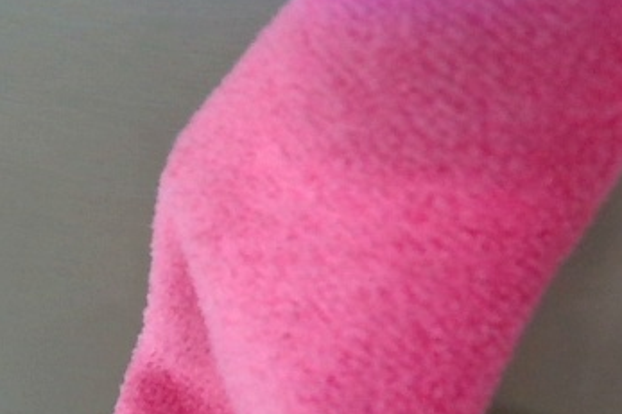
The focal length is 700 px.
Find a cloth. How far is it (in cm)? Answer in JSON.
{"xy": [404, 282], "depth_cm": 11.6}
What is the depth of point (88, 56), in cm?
13.8
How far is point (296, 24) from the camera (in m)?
0.119
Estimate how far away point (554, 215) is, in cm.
12.0
